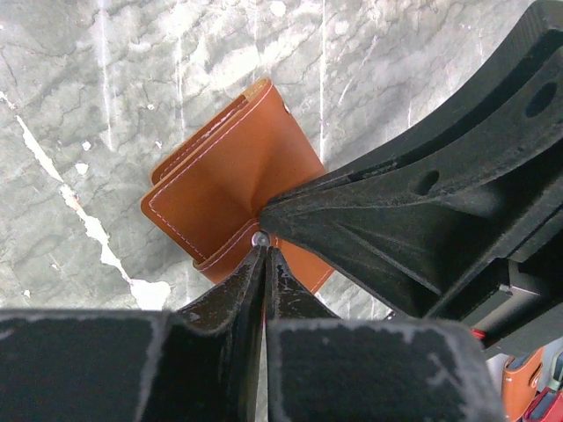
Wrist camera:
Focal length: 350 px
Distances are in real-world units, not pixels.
distance from pixel (213, 304) to pixel (509, 47) is roughly 0.106 metres
The actual distance between pixel (217, 170) and pixel (195, 292) is close to 0.065 metres.
The camera sees pixel (310, 221) at a depth of 0.141 metres.
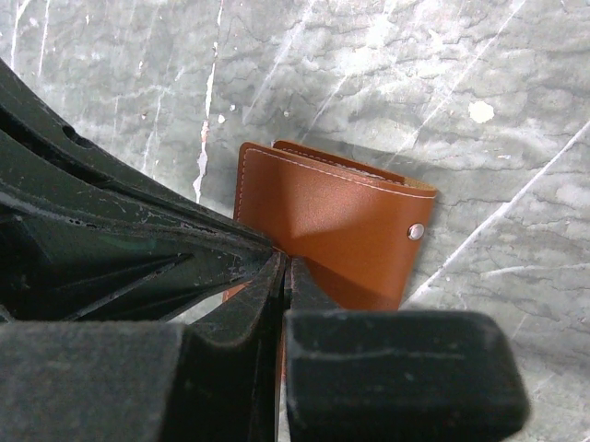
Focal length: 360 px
distance from pixel (375, 173) to pixel (48, 238) is roughly 0.109 metres
The actual distance between pixel (512, 346) and pixel (268, 21) is close to 0.160 metres.
The camera sees pixel (48, 238) at a depth of 0.100 metres.
